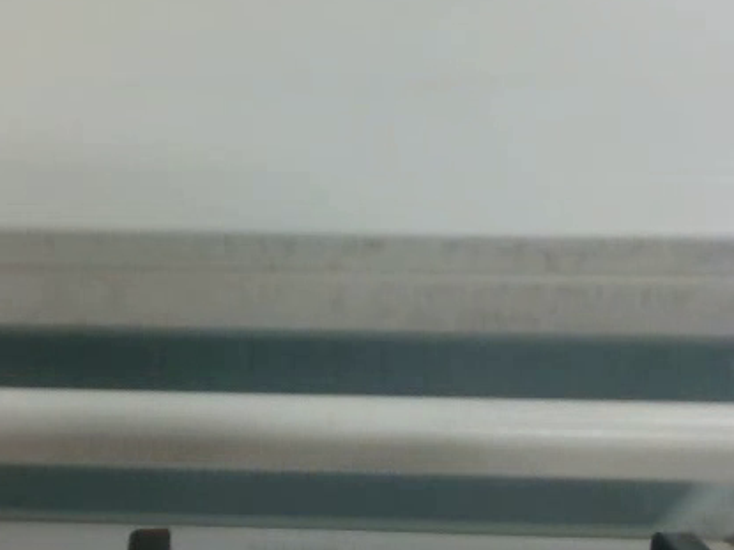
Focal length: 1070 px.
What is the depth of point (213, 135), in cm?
30.9
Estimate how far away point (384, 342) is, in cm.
33.6
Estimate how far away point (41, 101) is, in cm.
31.8
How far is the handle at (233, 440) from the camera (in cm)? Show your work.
Real span ~ 2.1 cm
Edge pixels: (233, 469), (234, 395)
Span in the image = sqrt((234 - 233)**2 + (469 - 395)**2) = 74 px
Distance from the camera = focal length * real span / span in the image = 1070 * 2.1 / 74 = 30.4 cm
